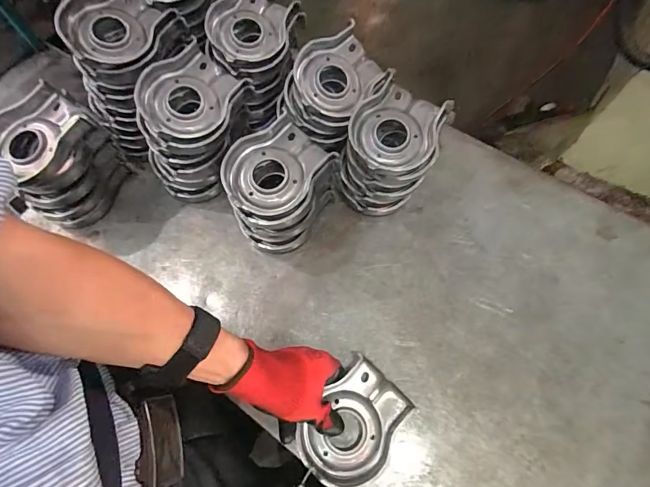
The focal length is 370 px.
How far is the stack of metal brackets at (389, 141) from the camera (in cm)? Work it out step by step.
Opposite edges: (411, 94), (353, 209)
True size: about 17.4 cm
Size in pixels = sqrt((411 - 353)^2 + (209 - 94)^2) = 129 px
Depth = focal length * true size / size in pixels = 370 * 17.4 / 129 = 49.9 cm
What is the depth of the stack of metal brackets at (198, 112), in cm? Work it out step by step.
Opposite edges: (193, 41), (193, 201)
True size: about 22.1 cm
Size in pixels = 201 - 41 = 160 px
Depth = focal length * true size / size in pixels = 370 * 22.1 / 160 = 51.1 cm
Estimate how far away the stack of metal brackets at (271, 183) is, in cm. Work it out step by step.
Opposite edges: (335, 152), (260, 249)
True size: about 16.0 cm
Size in pixels = sqrt((335 - 260)^2 + (249 - 152)^2) = 123 px
Depth = focal length * true size / size in pixels = 370 * 16.0 / 123 = 48.1 cm
